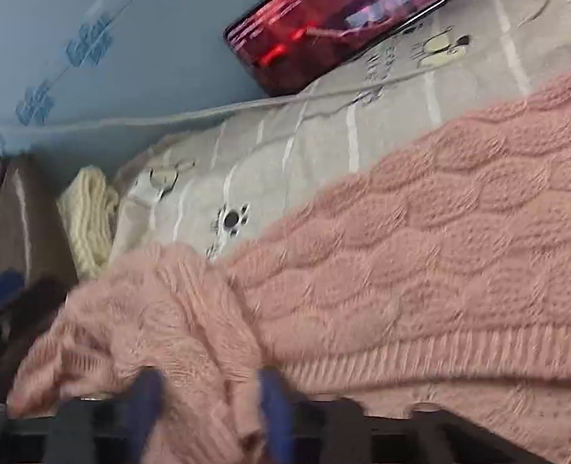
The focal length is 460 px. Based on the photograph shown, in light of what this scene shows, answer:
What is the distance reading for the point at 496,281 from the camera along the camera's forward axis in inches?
4.77

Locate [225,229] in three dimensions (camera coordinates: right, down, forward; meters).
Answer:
(-0.034, -0.002, 0.266)

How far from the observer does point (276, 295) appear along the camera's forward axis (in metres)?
0.178

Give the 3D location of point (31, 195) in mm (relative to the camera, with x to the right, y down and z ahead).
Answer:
(-204, -32, 342)

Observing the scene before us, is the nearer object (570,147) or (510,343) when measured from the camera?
(510,343)

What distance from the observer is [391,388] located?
125 millimetres

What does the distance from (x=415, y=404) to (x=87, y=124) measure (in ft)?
1.177

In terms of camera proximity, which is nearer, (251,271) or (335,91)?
(251,271)

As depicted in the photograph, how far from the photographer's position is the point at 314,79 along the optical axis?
1.066 feet

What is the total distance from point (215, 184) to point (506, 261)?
216mm

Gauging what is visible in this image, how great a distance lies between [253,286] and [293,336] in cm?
4.1

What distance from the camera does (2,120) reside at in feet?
1.217

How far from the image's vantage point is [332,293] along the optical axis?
0.161 metres

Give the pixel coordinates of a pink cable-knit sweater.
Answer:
[505,249]

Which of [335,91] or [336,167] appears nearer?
[336,167]

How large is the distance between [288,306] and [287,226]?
0.146ft

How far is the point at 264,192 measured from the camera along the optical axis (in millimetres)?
260

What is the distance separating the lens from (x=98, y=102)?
1.195 feet

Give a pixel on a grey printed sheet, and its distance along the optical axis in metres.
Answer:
(259, 173), 0.275 metres
